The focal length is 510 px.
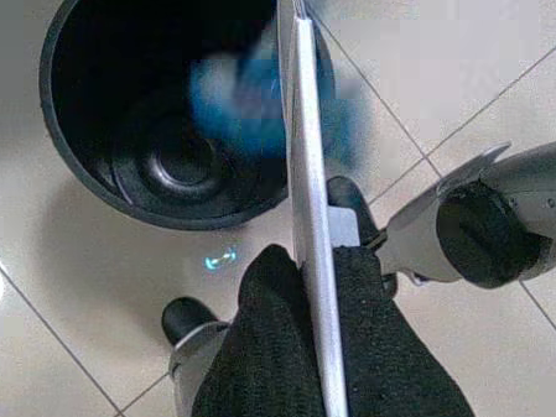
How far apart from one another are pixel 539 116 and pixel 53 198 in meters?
0.744

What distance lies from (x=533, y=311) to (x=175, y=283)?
20.94 inches

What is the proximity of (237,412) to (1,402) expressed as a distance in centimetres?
67.3

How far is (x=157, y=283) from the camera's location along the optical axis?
0.640 metres

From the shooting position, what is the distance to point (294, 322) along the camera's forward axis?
7.2 cm

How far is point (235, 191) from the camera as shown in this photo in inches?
26.80

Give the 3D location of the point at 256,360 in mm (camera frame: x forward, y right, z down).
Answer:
(65, -3, 20)

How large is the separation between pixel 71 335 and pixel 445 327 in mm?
512

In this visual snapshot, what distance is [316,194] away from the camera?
0.070 m

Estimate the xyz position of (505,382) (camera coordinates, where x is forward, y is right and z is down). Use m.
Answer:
(0.731, 0.339, 0.260)

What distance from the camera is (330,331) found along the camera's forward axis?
6.4 cm

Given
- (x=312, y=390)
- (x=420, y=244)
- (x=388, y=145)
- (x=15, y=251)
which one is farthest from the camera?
(x=388, y=145)

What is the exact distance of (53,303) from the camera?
61.8 centimetres

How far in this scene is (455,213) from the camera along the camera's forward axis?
387mm

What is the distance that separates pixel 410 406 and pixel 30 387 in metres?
0.668

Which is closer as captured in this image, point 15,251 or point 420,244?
point 420,244

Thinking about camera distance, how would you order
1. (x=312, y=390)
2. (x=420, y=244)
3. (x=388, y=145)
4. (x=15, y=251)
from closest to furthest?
(x=312, y=390) < (x=420, y=244) < (x=15, y=251) < (x=388, y=145)

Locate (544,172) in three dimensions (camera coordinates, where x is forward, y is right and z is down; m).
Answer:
(0.324, 0.171, -0.023)

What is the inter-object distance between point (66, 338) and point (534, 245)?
538mm

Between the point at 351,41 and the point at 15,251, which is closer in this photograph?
the point at 15,251

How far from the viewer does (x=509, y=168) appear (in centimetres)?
35.8

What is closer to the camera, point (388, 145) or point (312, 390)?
point (312, 390)

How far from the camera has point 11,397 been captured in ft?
1.971
